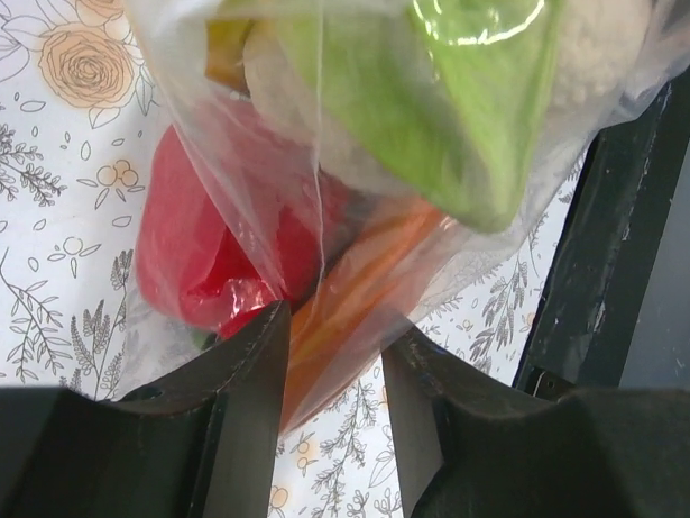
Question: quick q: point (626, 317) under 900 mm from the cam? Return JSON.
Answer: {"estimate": true}

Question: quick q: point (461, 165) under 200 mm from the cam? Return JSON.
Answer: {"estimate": true}

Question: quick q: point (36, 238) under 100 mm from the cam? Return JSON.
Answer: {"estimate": false}

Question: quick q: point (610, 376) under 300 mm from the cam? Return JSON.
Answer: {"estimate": false}

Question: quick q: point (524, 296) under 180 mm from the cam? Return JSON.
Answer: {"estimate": false}

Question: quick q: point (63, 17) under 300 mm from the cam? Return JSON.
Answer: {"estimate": true}

